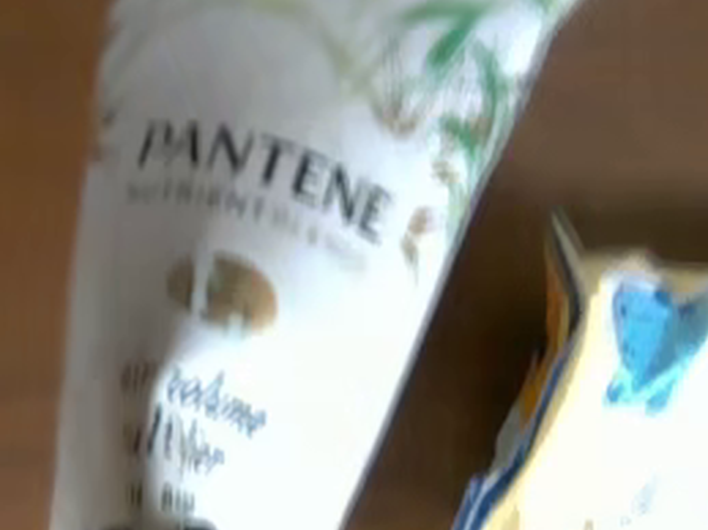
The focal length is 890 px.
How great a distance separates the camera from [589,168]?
0.351 meters

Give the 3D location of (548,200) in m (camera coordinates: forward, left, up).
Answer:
(0.342, -0.068, 0.023)

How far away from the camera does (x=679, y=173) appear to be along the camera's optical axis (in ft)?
1.212

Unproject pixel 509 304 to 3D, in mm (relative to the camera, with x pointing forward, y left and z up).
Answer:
(331, -53, -14)

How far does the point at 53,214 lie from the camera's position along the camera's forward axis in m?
0.260

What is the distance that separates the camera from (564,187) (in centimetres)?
34.5

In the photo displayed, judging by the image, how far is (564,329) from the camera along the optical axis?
0.857 feet

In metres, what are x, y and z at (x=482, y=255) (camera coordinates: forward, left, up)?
(0.328, -0.043, 0.003)

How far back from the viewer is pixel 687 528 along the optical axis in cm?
31.2

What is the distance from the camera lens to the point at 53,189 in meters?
0.261

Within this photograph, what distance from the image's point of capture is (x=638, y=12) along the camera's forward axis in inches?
14.40

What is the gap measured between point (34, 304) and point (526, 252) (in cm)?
17.5

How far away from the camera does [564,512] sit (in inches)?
10.52

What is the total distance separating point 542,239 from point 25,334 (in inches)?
7.35

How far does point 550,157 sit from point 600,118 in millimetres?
27
